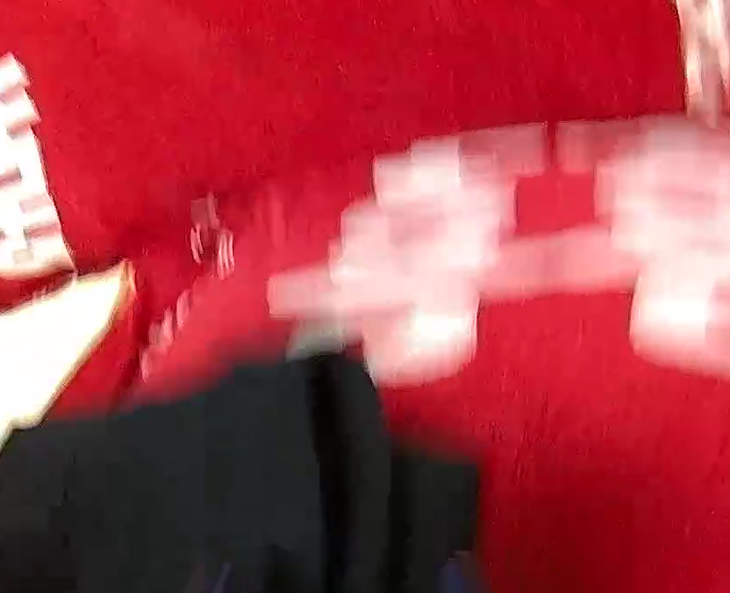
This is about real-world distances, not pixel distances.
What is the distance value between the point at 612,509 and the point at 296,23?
0.421m

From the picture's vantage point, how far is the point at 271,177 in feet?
1.652

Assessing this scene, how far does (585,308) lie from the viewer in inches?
9.78

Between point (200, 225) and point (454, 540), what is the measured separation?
482 mm

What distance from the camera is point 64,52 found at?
1.665 ft

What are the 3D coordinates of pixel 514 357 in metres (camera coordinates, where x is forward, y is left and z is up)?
(0.240, -0.067, -0.025)

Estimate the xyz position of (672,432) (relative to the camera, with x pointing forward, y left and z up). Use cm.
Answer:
(17.6, -11.4, -4.3)

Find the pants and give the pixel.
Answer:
(206, 499)

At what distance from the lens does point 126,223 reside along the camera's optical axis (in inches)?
22.60

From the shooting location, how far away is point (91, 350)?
47.0 centimetres

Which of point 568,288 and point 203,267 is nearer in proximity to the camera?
point 568,288

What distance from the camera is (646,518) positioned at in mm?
155

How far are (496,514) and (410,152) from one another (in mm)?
345

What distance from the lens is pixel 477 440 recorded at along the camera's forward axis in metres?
0.210

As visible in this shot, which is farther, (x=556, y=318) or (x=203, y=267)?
(x=203, y=267)

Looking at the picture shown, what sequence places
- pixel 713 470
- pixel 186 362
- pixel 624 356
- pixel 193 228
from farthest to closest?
pixel 193 228
pixel 186 362
pixel 624 356
pixel 713 470

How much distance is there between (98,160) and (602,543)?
1.913ft

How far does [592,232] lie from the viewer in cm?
30.2
